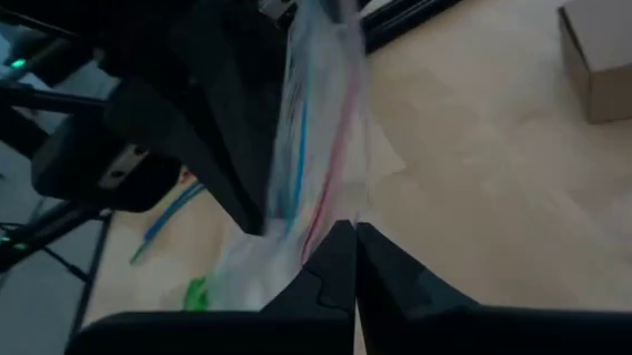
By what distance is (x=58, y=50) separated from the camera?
71.5 centimetres

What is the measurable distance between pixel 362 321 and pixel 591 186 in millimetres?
256

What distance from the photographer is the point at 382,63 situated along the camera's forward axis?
485 mm

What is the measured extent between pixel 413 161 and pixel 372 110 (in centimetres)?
10.5

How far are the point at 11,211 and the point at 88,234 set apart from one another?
2959 millimetres

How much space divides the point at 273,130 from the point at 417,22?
443 mm

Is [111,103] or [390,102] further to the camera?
[390,102]

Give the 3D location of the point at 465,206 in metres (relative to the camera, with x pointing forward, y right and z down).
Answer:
(0.296, 0.123, 0.024)

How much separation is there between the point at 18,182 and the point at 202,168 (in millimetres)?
3917

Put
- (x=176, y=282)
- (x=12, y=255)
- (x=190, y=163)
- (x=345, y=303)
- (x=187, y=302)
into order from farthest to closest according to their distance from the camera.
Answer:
(x=12, y=255) → (x=176, y=282) → (x=187, y=302) → (x=190, y=163) → (x=345, y=303)

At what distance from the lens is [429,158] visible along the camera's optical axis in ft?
1.133

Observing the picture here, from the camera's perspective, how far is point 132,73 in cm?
15.0

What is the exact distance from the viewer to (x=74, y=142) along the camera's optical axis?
160 mm

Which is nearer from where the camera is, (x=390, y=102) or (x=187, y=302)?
(x=187, y=302)

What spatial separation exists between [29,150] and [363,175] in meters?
0.467

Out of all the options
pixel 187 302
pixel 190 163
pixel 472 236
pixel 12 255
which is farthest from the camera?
pixel 12 255

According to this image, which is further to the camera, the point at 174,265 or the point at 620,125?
the point at 174,265

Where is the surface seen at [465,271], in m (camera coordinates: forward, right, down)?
(0.263, 0.110, 0.069)

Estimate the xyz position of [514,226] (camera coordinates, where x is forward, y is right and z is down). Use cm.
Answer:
(26.7, 14.8, 3.7)

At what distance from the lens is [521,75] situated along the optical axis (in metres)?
0.358

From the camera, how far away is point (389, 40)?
0.510 m

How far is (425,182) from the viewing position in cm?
32.9

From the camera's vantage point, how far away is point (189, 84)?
14.8 centimetres
